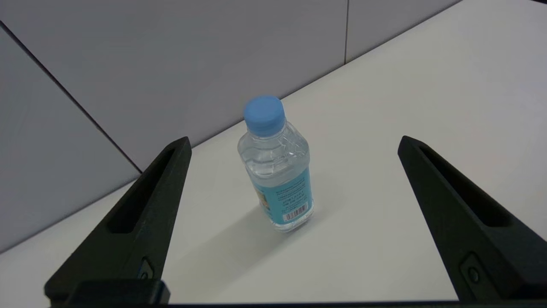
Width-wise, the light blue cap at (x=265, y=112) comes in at 3 centimeters.
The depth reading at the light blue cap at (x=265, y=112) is 22 centimeters.
